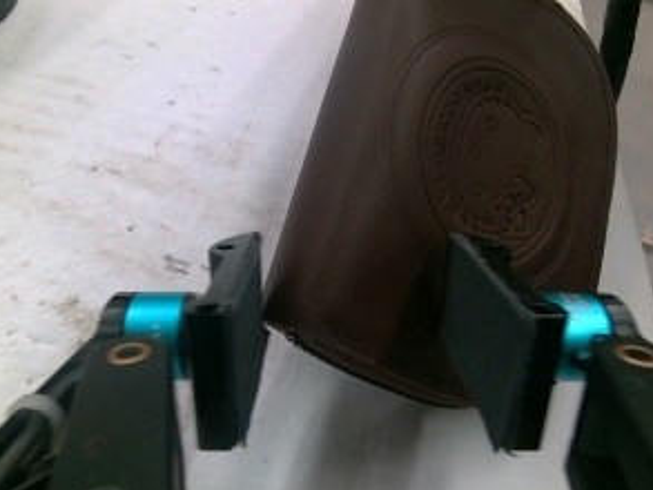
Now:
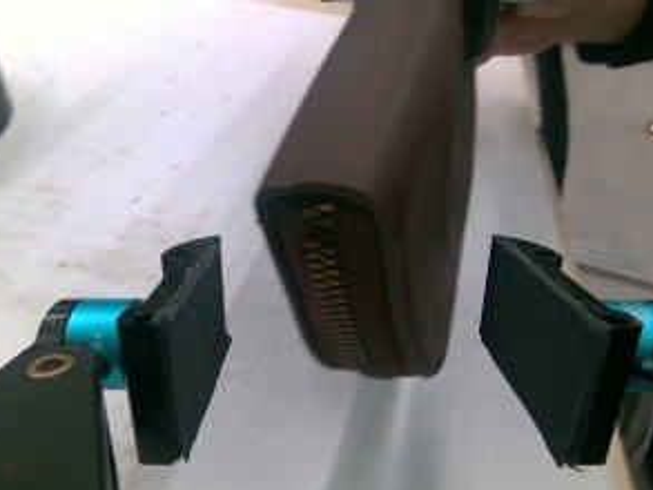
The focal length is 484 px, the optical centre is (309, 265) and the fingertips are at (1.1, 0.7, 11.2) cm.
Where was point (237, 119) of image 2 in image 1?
[278, 21]
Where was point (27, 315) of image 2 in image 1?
[58, 222]
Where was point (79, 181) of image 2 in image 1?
[105, 75]
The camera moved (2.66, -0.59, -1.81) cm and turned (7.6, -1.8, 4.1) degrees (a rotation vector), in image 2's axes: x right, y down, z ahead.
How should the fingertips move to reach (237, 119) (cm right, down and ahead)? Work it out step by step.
In image 1: (278, 21)
Lens distortion: small
Corrected for the turn = (278, 21) rotated by (-7.6, 1.8, -4.1) degrees = (280, 99)
Disparity in x = 280 − 237 = 43 px
Pixels from centre = 280 − 309 = -29 px
Depth = (focal length × move right − pixels from centre × move ahead) ÷ disparity = (484 × 2.66 − (-29) × (-1.81)) ÷ 43 = (1287.44 − 52.49) ÷ 43 = 1234.95 ÷ 43 = 28.7 cm
Right of the camera = (x − centre x) × depth ÷ focal length = (237 − 309) × 28.7 ÷ 484 = -4.3 cm
Down from the camera = (y − centre y) × depth ÷ focal length = (119 − 265) × 28.7 ÷ 484 = -8.7 cm
From the fingertips = (right, down, depth) − fingertips = (-4.3, -8.7, 28.7) − (1.1, 0.7, 11.2) = (-5.4, -9.4, 17.5) cm
Between the fingers? no
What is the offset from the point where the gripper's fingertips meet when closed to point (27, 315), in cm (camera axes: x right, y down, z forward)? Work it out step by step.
In image 1: (58, 222)
Lens distortion: small
Corrected for the turn = (58, 222) rotated by (-7.6, 1.8, -4.1) degrees = (77, 304)
Disparity in x = 77 − 27 = 50 px
Pixels from centre = 77 − 309 = -232 px
Depth = (focal length × move right − pixels from centre × move ahead) ÷ disparity = (484 × 2.66 − (-232) × (-1.81)) ÷ 50 = (1287.44 − 419.92) ÷ 50 = 867.52 ÷ 50 = 17.4 cm
Right of the camera = (x − centre x) × depth ÷ focal length = (27 − 309) × 17.4 ÷ 484 = -10.1 cm
Down from the camera = (y − centre y) × depth ÷ focal length = (315 − 265) × 17.4 ÷ 484 = 1.8 cm
From the fingertips = (right, down, depth) − fingertips = (-10.1, 1.8, 17.4) − (1.1, 0.7, 11.2) = (-11.2, 1.1, 6.2) cm
Between the fingers? no
